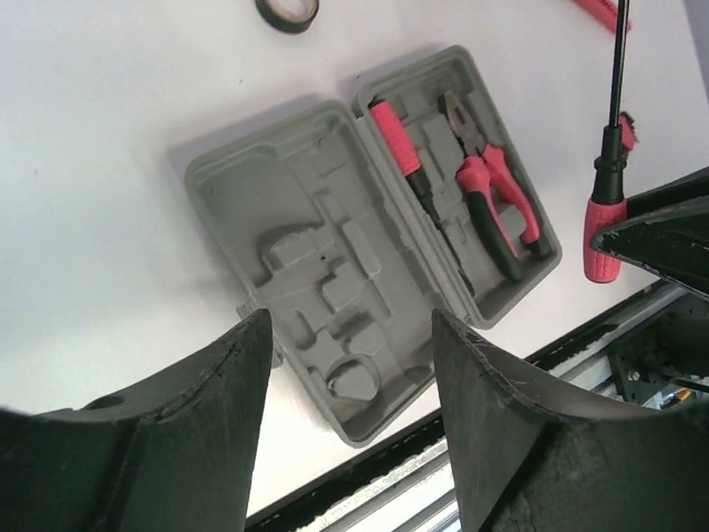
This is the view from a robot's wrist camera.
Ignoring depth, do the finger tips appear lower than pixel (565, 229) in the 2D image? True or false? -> True.
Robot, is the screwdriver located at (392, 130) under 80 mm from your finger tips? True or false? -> False.
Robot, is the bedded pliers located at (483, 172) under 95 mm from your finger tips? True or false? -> False.
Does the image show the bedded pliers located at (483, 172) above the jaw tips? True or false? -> True.
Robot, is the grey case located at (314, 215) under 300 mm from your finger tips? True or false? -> True.
